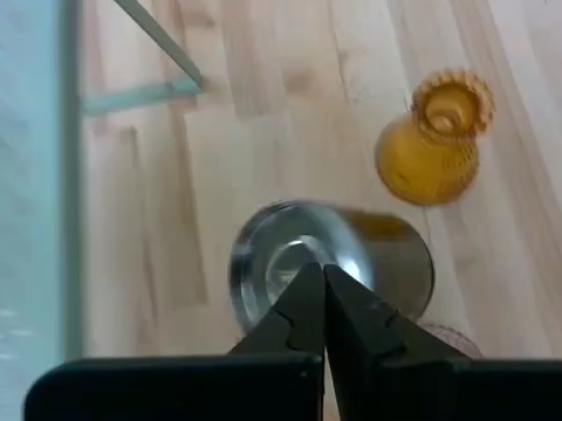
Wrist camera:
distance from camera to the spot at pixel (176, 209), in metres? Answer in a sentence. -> From the viewpoint of this photo, the spot at pixel (176, 209) is 0.309 m away.
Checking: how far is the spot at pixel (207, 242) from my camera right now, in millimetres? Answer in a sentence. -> From the viewpoint of this photo, the spot at pixel (207, 242) is 300 mm away.
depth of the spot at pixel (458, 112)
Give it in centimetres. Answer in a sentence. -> Seen from the camera, the spot at pixel (458, 112) lies at a depth of 20.7 cm.
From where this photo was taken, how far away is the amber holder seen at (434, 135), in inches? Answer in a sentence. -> The camera is separated from the amber holder seen at (434, 135) by 8.3 in.
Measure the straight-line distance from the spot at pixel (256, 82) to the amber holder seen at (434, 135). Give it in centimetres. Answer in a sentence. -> Measured in 3D, the distance from the spot at pixel (256, 82) to the amber holder seen at (434, 135) is 15.7 cm.
